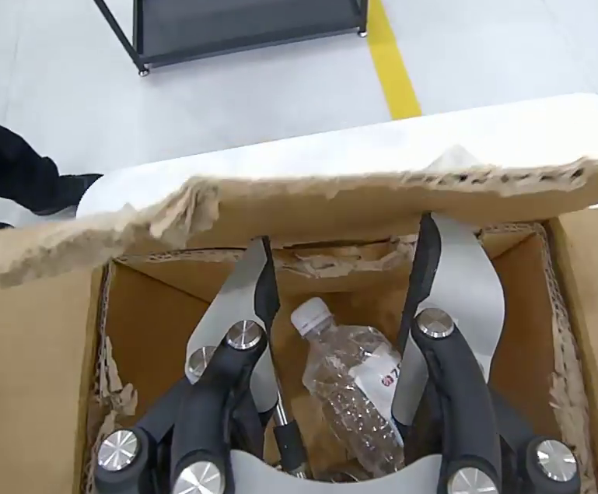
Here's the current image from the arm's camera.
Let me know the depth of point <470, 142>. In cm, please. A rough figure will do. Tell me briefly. Estimated at 37cm.
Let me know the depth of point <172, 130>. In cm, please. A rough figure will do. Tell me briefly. Estimated at 126cm.
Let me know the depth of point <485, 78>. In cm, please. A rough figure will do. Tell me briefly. Estimated at 117cm.
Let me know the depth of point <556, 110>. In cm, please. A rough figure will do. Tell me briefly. Estimated at 37cm.
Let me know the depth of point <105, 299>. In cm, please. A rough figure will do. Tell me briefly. Estimated at 20cm.
